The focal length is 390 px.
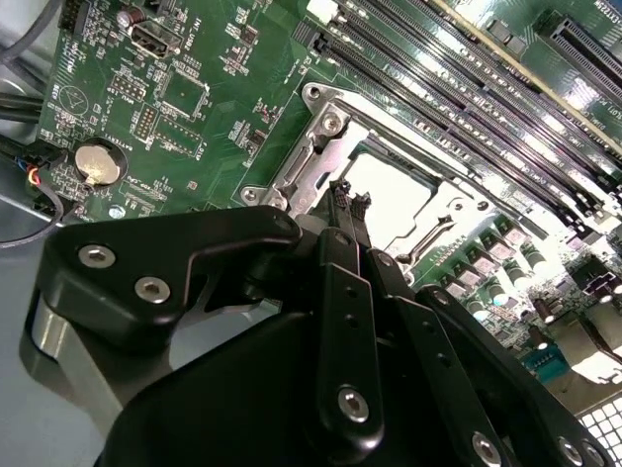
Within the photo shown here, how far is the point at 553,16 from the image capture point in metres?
0.138

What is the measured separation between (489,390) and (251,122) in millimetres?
131

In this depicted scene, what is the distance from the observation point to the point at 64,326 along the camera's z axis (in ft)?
0.236

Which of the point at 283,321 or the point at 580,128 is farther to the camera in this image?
the point at 580,128

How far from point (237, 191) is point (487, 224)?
0.121m

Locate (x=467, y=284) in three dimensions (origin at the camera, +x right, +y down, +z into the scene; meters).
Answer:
(0.082, 0.027, 0.206)

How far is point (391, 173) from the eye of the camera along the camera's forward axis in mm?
168

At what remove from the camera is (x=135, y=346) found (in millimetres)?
70

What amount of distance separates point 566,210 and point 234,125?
15.4 centimetres

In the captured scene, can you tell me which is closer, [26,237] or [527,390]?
[527,390]

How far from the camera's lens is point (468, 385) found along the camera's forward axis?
80 millimetres

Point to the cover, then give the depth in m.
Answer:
[310,156], 0.168 m

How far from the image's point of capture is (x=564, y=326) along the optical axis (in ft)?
0.712

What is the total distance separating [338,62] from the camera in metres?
0.150

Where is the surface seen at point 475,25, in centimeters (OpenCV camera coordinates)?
(6.0, -7.7, 14.2)

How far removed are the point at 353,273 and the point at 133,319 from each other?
0.194ft

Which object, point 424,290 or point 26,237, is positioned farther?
point 26,237

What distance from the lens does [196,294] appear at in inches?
3.73
